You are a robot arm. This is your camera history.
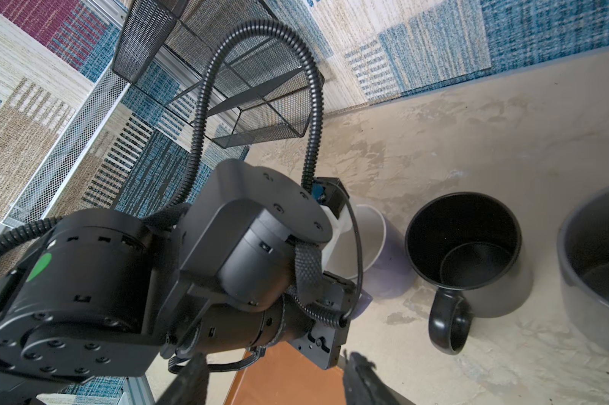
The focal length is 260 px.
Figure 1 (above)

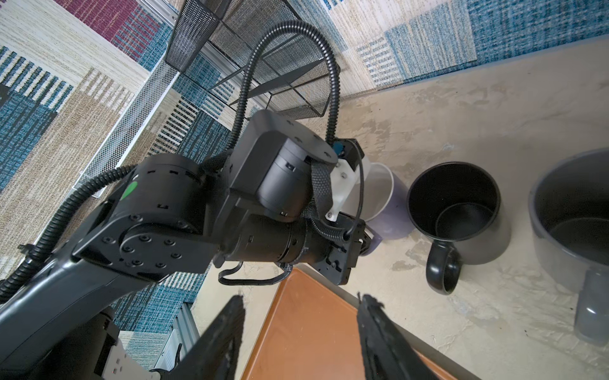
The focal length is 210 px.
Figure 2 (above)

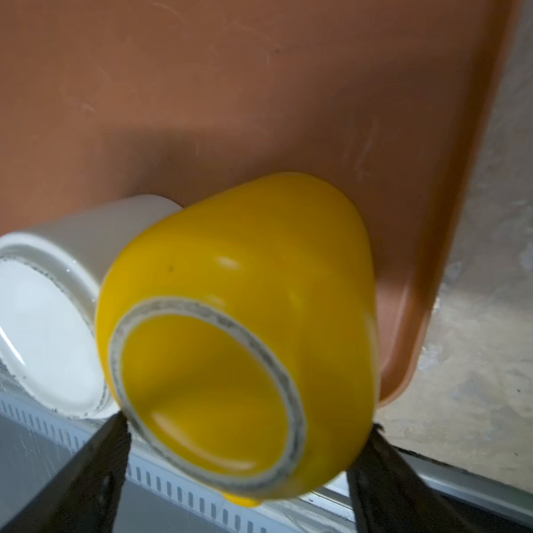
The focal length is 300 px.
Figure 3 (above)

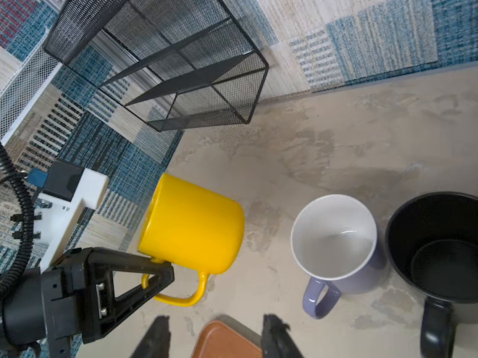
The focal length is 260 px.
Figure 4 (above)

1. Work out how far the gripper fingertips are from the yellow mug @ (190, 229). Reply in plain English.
From the fingertips, the distance to the yellow mug @ (190, 229) comes to 5.7 in.
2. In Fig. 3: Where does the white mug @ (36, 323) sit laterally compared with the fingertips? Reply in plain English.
The lateral move that lines the hand up with the white mug @ (36, 323) is 3.0 in to the left.
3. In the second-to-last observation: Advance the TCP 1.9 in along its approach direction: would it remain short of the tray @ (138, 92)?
Yep.
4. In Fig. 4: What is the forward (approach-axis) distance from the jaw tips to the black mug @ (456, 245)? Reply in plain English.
Along where the gripper points, the separation between its tips and the black mug @ (456, 245) is 5.7 in.
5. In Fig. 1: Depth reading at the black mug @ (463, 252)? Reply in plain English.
The z-distance from the camera to the black mug @ (463, 252) is 11.1 in.
